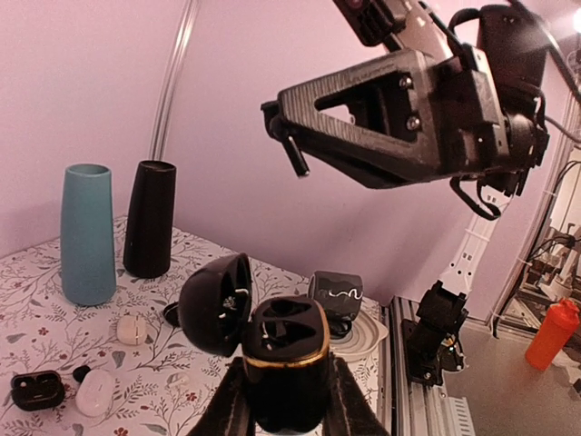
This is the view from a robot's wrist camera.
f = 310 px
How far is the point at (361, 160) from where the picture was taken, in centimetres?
14.5 centimetres

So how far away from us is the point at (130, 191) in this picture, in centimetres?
77.9 centimetres

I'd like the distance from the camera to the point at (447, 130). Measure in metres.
0.132 metres

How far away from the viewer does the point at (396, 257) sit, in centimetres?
71.3 centimetres

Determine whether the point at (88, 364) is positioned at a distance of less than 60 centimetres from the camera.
yes

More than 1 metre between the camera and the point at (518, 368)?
no

